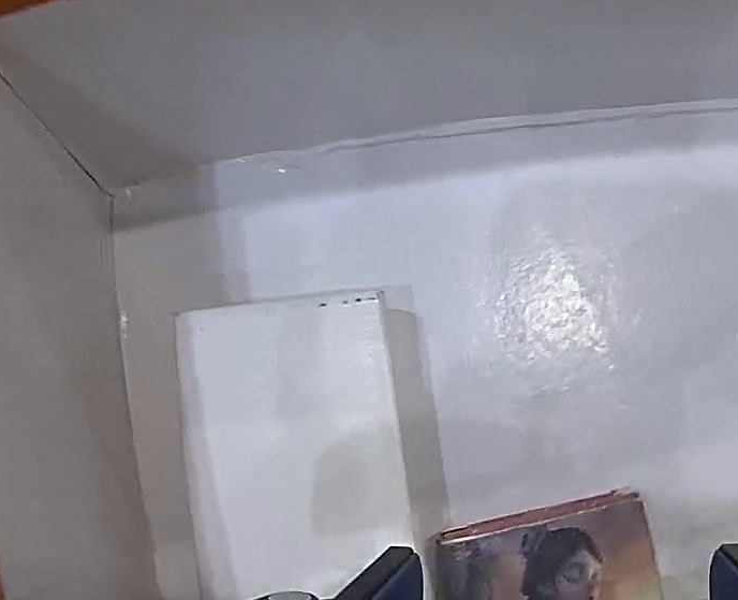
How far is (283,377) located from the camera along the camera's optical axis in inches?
8.22

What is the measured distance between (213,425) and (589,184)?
0.14 m

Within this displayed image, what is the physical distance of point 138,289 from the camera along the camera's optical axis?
9.48 inches

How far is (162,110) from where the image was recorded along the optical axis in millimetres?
210

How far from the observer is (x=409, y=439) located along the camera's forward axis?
8.89 inches

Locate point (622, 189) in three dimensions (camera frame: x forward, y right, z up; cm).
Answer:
(24.6, 8.0, 3.6)

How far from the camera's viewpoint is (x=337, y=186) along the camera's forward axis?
0.25m

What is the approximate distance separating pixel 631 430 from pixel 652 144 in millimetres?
94

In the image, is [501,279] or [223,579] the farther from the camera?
[501,279]

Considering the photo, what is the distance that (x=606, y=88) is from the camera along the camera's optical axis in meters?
0.24

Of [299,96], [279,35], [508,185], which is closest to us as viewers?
[279,35]

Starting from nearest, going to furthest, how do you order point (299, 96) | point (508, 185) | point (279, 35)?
point (279, 35) → point (299, 96) → point (508, 185)

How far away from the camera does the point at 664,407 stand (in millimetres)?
231

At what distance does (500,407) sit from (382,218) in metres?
0.07

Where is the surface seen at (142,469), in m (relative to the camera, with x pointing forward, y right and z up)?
(0.222, -0.067, -0.046)

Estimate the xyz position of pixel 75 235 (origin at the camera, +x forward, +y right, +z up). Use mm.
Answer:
(214, -83, 19)

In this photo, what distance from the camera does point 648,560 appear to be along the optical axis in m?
0.20

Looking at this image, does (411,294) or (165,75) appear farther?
(411,294)

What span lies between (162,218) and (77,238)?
3.7cm

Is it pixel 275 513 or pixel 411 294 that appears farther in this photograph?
pixel 411 294

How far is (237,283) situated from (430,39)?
91 millimetres

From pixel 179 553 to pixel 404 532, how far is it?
6.5cm

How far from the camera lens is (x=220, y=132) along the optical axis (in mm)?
231
